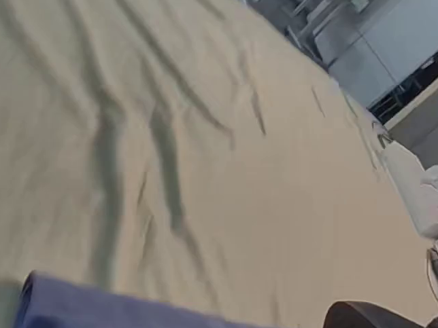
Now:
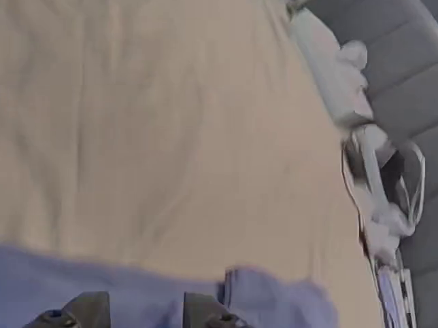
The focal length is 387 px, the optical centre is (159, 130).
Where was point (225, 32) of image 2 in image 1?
[341, 174]
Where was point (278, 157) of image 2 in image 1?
[381, 263]
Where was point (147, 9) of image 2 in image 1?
[299, 167]
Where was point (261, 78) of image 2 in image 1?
[367, 206]
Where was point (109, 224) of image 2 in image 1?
[305, 297]
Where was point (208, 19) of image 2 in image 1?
[330, 166]
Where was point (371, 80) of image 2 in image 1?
out of view
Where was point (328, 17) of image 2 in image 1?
[413, 143]
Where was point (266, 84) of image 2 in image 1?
[370, 210]
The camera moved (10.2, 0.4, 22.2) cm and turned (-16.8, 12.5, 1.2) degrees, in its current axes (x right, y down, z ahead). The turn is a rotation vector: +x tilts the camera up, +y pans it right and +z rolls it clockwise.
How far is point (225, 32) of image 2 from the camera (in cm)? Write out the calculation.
In image 1: (341, 174)
Lens distortion: too large to triangulate
Depth ~ 54.1 cm
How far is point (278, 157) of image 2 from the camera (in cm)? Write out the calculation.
In image 1: (381, 263)
Lens distortion: too large to triangulate
Depth ~ 46.6 cm
